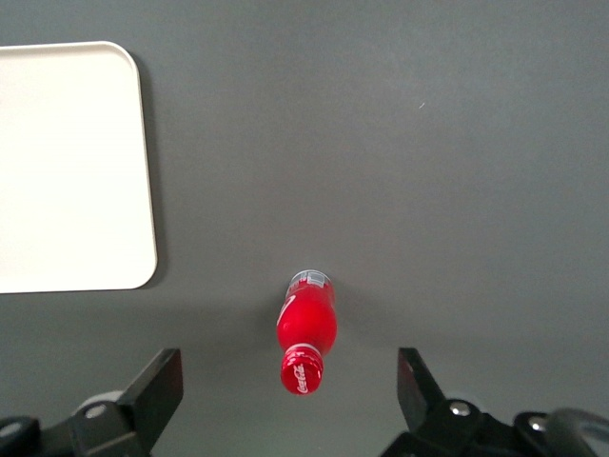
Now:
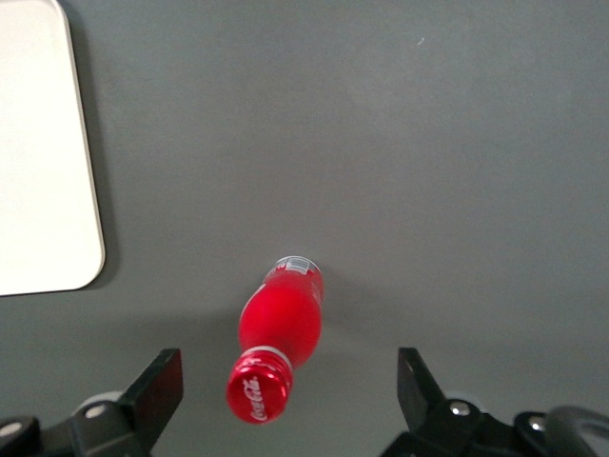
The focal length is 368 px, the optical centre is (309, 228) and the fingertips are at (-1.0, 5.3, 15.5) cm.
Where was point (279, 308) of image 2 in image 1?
[309, 316]
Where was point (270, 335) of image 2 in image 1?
[306, 335]
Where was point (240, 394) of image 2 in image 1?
[290, 375]
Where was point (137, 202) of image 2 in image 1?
[185, 221]
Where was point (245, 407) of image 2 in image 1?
[293, 383]
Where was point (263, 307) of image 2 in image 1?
[298, 315]
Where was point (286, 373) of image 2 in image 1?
[320, 362]
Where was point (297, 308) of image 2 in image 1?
[321, 316]
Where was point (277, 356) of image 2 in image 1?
[313, 351]
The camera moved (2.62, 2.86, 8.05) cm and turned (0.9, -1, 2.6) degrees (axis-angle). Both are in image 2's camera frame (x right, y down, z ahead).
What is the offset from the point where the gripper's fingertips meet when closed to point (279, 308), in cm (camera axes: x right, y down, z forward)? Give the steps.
In image 1: (309, 316)
Lens distortion: small
Without the rotation = (309, 316) rotated by (-0.9, 1, -2.6) degrees = (320, 322)
Disparity in x = 320 - 279 = 41 px
Pixels from centre = 320 - 309 = 11 px
Depth = (focal length * move right - pixels from centre * move ahead) / disparity = (368 * 2.62 - 11 * 8.05) / 41 = (964.16 - 88.55) / 41 = 875.61 / 41 = 21.4 cm
Right of the camera = (x - centre x) * depth / focal length = (279 - 309) * 21.4 / 368 = -1.7 cm
Down from the camera = (y - centre y) * depth / focal length = (308 - 228) * 21.4 / 368 = 4.7 cm
From the fingertips = (right, down, depth) - fingertips = (-1.7, 4.7, 21.4) - (-1.0, 5.3, 15.5) = (-0.7, -0.6, 5.9) cm
Is that point where the fingertips would close? no
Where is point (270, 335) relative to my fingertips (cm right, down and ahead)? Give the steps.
In image 1: (306, 335)
Lens distortion: small
Without the rotation = (306, 335) rotated by (-0.9, 1, -2.6) degrees = (317, 341)
Disparity in x = 317 - 270 = 47 px
Pixels from centre = 317 - 309 = 8 px
Depth = (focal length * move right - pixels from centre * move ahead) / disparity = (368 * 2.62 - 8 * 8.05) / 47 = (964.16 - 64.4) / 47 = 899.76 / 47 = 19.1 cm
Right of the camera = (x - centre x) * depth / focal length = (270 - 309) * 19.1 / 368 = -2.0 cm
Down from the camera = (y - centre y) * depth / focal length = (335 - 228) * 19.1 / 368 = 5.6 cm
From the fingertips = (right, down, depth) - fingertips = (-2.0, 5.6, 19.1) - (-1.0, 5.3, 15.5) = (-1.0, 0.3, 3.6) cm
Is that point where the fingertips would close? no
